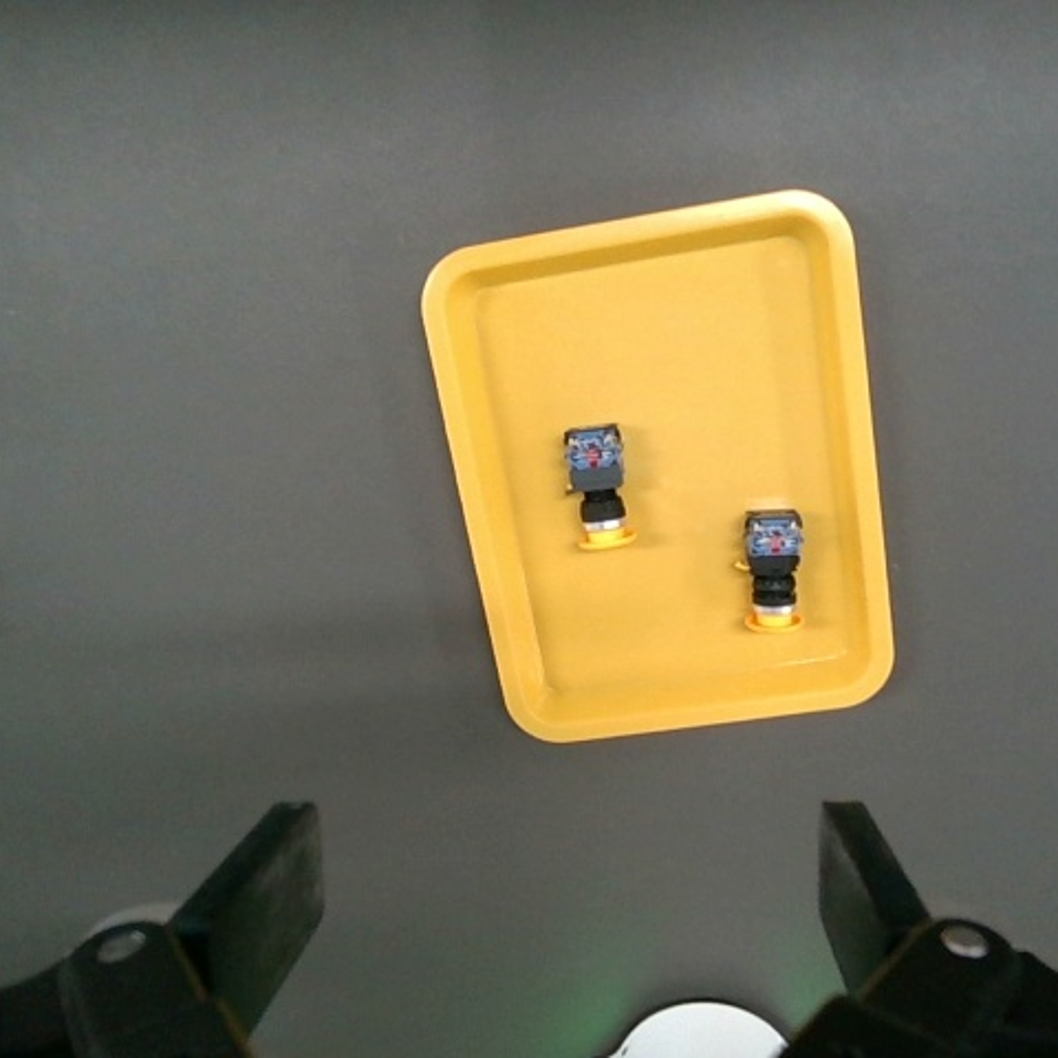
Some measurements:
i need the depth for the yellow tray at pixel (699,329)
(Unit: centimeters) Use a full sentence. The yellow tray at pixel (699,329) appears at a camera distance of 54.6 cm.
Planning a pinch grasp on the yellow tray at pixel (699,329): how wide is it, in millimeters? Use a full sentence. The width across the yellow tray at pixel (699,329) works out to 263 mm.
